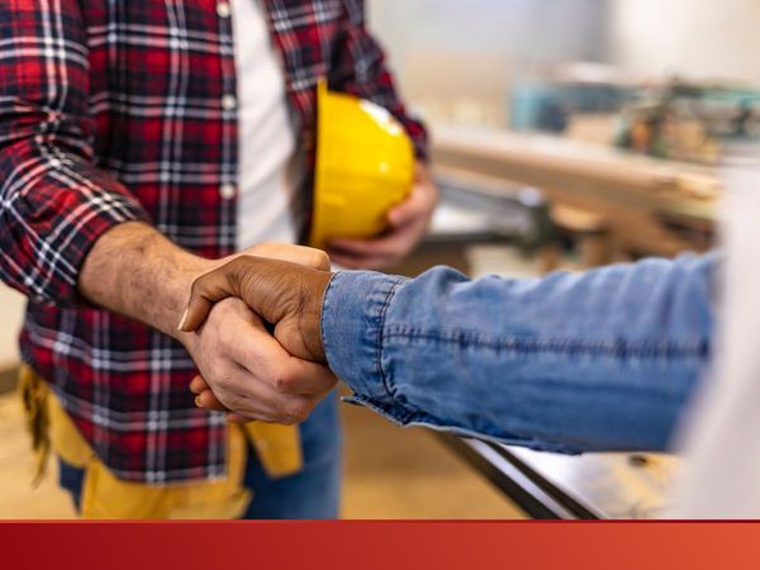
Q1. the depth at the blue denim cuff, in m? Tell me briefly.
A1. 1.11 m or so.

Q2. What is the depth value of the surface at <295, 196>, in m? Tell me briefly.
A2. About 1.67 m.

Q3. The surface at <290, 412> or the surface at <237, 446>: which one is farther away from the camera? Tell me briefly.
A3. It's the surface at <237, 446>.

